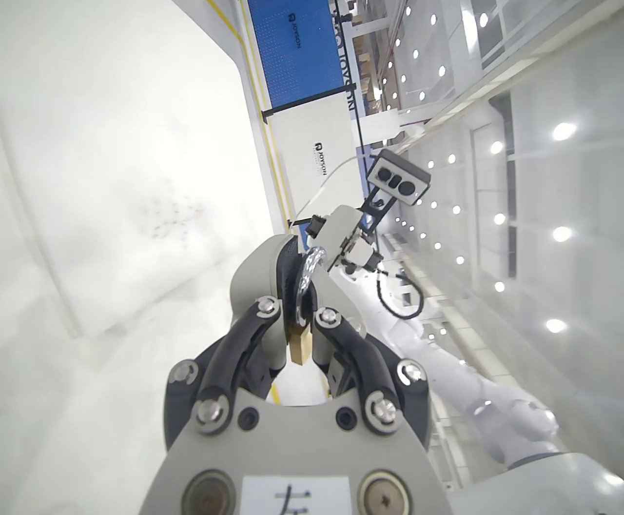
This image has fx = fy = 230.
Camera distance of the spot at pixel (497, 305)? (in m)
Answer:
It's about 5.575 meters away.
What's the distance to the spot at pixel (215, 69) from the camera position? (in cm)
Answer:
Somewhere near 45.2 centimeters.
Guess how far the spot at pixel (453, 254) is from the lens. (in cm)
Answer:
Roughly 676.1 centimeters.
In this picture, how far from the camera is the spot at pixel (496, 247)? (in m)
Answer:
It's about 5.154 meters away.
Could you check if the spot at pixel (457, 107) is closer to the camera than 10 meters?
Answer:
Yes
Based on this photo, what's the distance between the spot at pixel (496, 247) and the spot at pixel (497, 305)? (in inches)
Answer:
It's about 60.4 inches.
